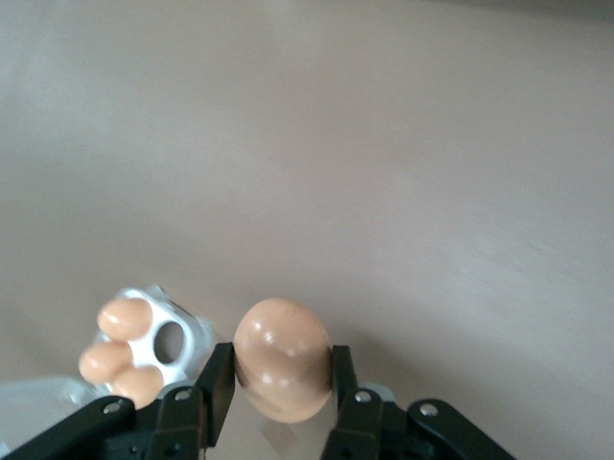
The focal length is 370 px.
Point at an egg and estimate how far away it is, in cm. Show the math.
Location: (282, 344)
Edge pixels: (282, 299), (282, 422)
Size in the image = 422 − 299 = 123 px
True size ≈ 5.0 cm
Depth = focal length × true size / size in the image = 370 × 5.0 / 123 = 15.0 cm
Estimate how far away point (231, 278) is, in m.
0.363
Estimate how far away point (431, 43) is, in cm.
34.0
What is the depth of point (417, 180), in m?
0.320
